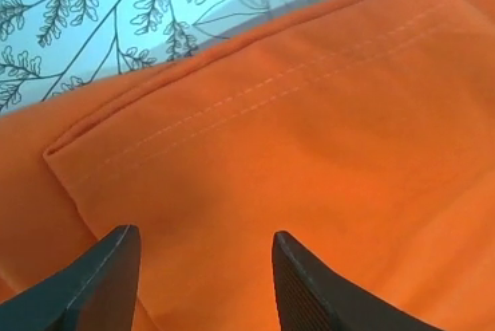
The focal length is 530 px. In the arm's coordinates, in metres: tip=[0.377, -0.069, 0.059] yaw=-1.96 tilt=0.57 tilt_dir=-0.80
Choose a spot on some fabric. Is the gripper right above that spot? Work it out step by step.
Fabric: pixel (440, 134)
Where the gripper would land: (181, 202)
Error right in the picture ≈ 0.091 m
Error up in the picture ≈ 0.019 m
Picture right, in the arm's axes = (cos(yaw), sin(yaw)) = (cos(-1.96), sin(-1.96)) = (-0.379, -0.925)
Picture up, in the arm's axes = (-sin(yaw), cos(yaw)) = (0.925, -0.379)
Move = error right × picture right + error up × picture up = 0.091 × (-0.379, -0.925) + 0.019 × (0.925, -0.379) = (-0.017, -0.091) m
New position = tip + move = (0.377, -0.069) + (-0.017, -0.091) = (0.360, -0.160) m
Distance to move = √((-0.017)² + (-0.091)²) = 0.093 m
Lined up (within 0.02 m)? 0.093 ≥ 0.02, so no
